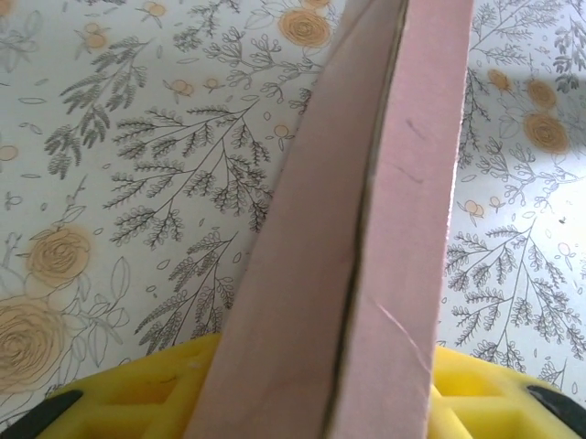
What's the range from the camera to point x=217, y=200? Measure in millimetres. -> Point x=217, y=200 sits 198 mm from the camera.
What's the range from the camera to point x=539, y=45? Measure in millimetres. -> Point x=539, y=45 sits 317 mm from the camera.
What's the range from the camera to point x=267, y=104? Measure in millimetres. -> Point x=267, y=104 sits 231 mm from the camera.
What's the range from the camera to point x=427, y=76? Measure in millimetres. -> Point x=427, y=76 sits 85 mm from the camera.
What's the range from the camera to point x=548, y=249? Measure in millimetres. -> Point x=548, y=249 sits 233 mm from the camera.
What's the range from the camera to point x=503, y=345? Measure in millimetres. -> Point x=503, y=345 sits 200 mm from the camera.
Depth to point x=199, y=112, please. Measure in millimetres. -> The z-distance from the camera to point x=199, y=112 is 218 mm.
